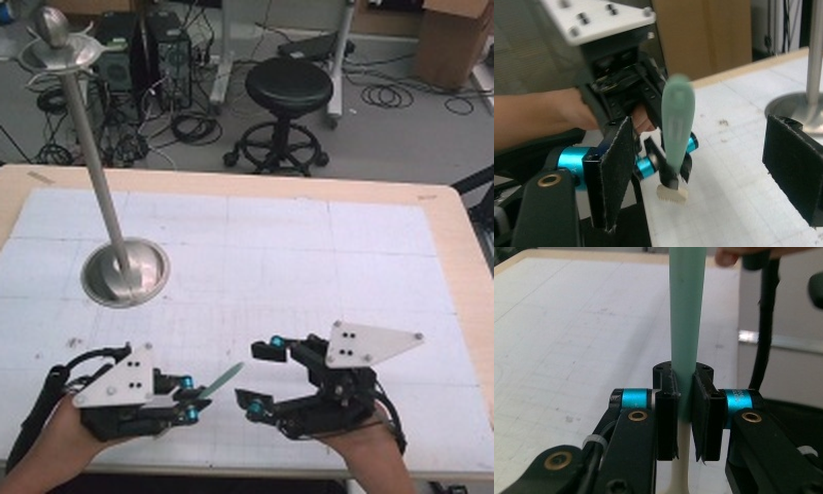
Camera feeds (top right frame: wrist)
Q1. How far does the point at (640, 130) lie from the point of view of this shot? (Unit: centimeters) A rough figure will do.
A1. ~25 cm

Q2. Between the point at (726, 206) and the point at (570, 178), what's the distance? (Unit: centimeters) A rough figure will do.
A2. ~24 cm

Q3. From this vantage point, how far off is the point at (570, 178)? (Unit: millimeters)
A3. ~67 mm

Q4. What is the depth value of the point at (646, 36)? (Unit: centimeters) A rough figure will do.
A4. ~18 cm

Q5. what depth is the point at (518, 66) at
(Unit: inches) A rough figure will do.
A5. ~86 in

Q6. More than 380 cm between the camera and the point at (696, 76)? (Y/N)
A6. N

